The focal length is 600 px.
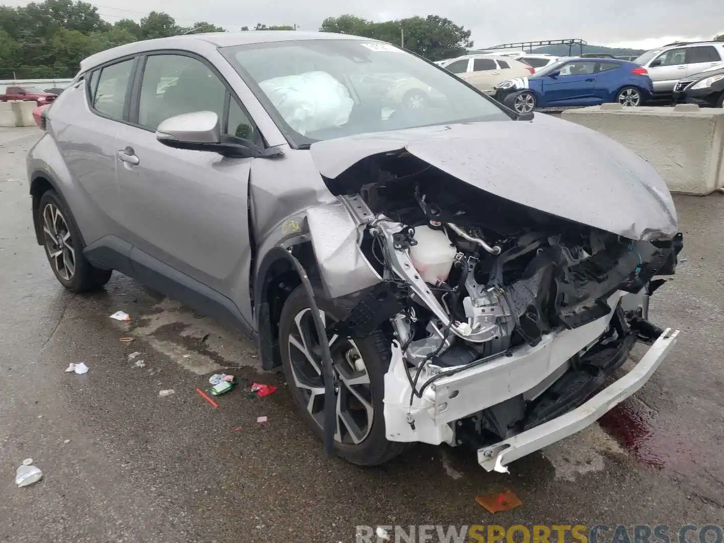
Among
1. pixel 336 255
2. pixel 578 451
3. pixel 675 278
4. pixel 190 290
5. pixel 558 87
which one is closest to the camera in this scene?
pixel 336 255

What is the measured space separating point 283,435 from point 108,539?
90cm

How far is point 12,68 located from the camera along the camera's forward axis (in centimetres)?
6410

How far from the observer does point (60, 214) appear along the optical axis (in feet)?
15.4

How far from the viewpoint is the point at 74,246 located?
462cm

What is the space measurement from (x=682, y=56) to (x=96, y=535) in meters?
18.3

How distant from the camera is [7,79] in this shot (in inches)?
2277

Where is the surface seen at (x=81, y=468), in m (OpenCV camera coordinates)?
(-1.31, 0.92, 2.83)

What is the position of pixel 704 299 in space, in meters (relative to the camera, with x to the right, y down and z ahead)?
(2.49, 0.20, 4.35)

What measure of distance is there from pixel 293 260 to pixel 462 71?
60.3 feet

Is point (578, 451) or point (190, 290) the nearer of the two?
point (578, 451)

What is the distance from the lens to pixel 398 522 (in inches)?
95.5

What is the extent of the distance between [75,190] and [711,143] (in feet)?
21.7

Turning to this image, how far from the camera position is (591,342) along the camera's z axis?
8.46ft

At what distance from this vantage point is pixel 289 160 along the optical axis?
2.77m

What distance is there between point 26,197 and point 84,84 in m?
5.36

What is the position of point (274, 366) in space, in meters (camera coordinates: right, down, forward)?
(-0.44, 0.47, 3.01)

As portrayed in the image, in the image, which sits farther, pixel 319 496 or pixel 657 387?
pixel 657 387

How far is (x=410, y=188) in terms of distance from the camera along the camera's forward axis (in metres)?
2.60

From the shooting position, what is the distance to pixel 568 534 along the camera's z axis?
2.32 m

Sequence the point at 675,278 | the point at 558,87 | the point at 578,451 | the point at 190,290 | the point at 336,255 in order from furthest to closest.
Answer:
the point at 558,87, the point at 675,278, the point at 190,290, the point at 578,451, the point at 336,255

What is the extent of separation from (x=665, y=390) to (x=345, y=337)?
6.32ft

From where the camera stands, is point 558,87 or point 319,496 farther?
point 558,87
